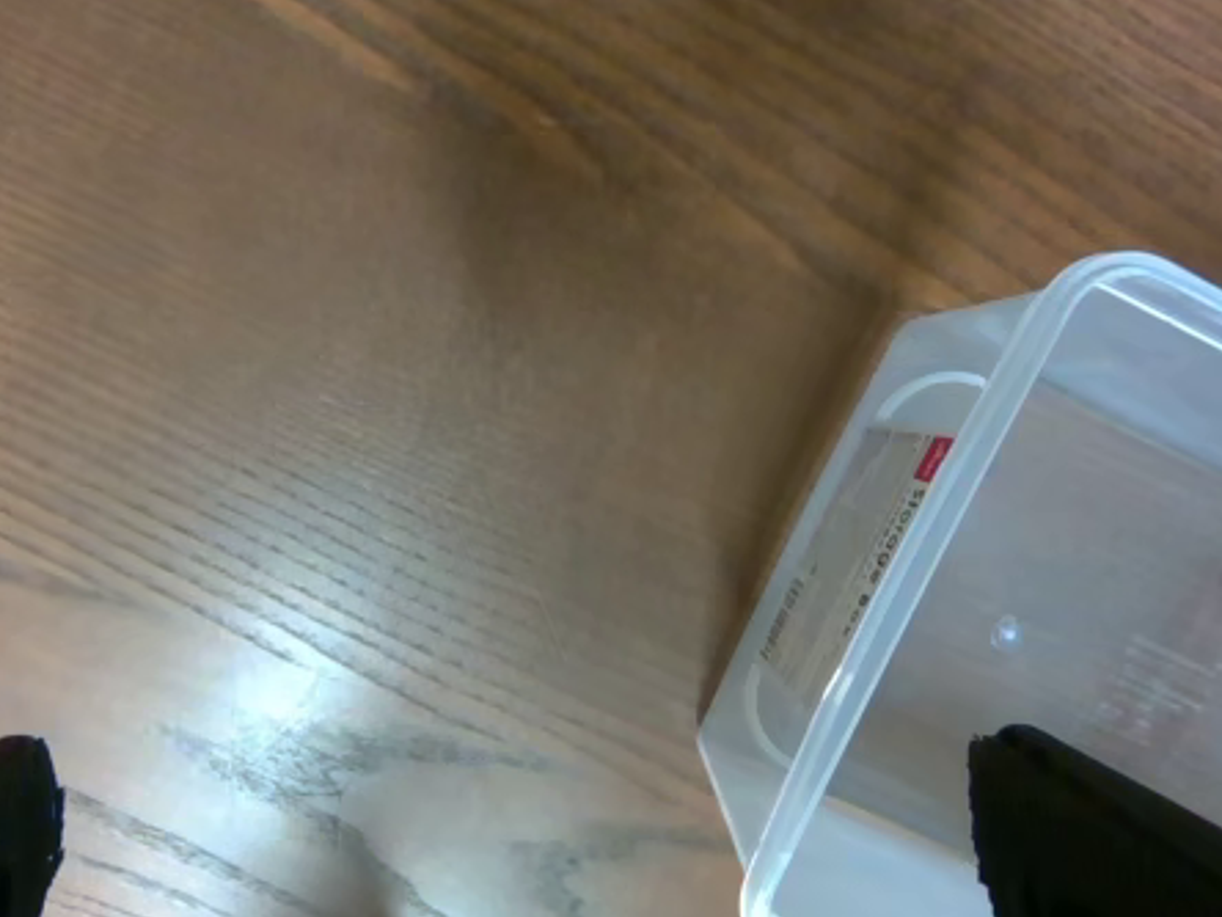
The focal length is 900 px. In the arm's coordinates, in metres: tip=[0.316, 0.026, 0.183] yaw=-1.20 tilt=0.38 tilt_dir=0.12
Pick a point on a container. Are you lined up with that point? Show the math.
Container: pixel (1099, 560)
Where the gripper would land: (482, 509)
Gap right in the image ~ 0.214 m
Gap up in the image ~ -0.019 m
Image right, in the arm's axes = (cos(yaw), sin(yaw)) = (cos(-1.20), sin(-1.20)) = (0.362, -0.932)
Image up, in the arm's axes = (-sin(yaw), cos(yaw)) = (0.932, 0.362)
Move = gap right * image right + gap up * image up = 0.214 * (0.362, -0.932) + (-0.019) * (0.932, 0.362) = (0.060, -0.206) m
Goal = tip + move = (0.316, 0.026) + (0.060, -0.206) = (0.376, -0.180) m
Length of the move = sqrt(0.060**2 + (-0.206)**2) = 0.215 m
Lined up (within 0.02 m)? 0.215 >= 0.02, so no
